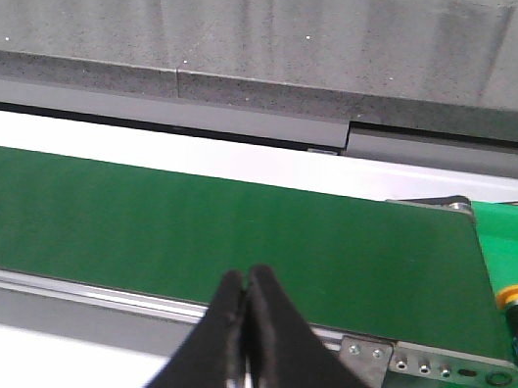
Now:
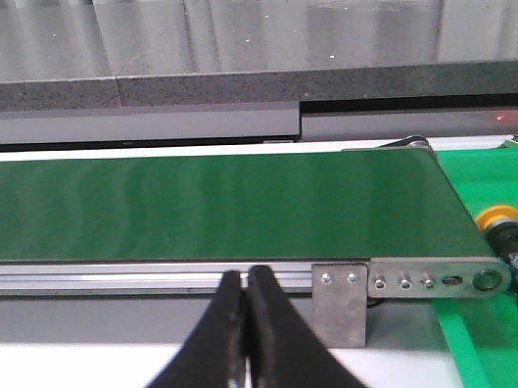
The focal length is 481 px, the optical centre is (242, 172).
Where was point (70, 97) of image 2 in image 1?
[130, 81]
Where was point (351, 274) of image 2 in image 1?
[376, 350]
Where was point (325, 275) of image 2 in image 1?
[353, 347]
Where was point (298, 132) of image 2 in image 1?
[343, 146]
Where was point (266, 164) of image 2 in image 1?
[312, 205]
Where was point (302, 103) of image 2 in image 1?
[352, 122]
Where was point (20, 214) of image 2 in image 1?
[86, 226]
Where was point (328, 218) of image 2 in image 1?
[364, 284]
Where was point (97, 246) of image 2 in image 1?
[154, 278]
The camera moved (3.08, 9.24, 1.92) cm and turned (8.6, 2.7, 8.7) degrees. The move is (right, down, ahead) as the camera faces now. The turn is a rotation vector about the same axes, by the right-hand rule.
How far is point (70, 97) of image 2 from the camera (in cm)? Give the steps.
Match in image 1: (130, 81)
Lens distortion: small
With the camera's turn undone = (130, 81) rotated by (-8.6, -2.7, -8.7) degrees = (101, 173)
Parallax in y = 173 − 97 = 76 px
Pixels from centre = 173 − 172 = 1 px
Depth = (focal length × move down − pixels from centre × move ahead) ÷ parallax = (481 × 9.24 − 1 × 1.92) ÷ 76 = (4444.44 − 1.92) ÷ 76 = 4442.52 ÷ 76 = 58.5 cm
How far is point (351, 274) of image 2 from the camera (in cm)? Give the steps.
Match in image 1: (376, 350)
Lens distortion: small
With the camera's turn undone = (376, 350) rotated by (-8.6, -2.7, -8.7) degrees = (392, 412)
Parallax in y = 412 − 274 = 138 px
Pixels from centre = 412 − 172 = 240 px
Depth = (focal length × move down − pixels from centre × move ahead) ÷ parallax = (481 × 9.24 − 240 × 1.92) ÷ 138 = (4444.44 − 460.8) ÷ 138 = 3983.64 ÷ 138 = 28.9 cm
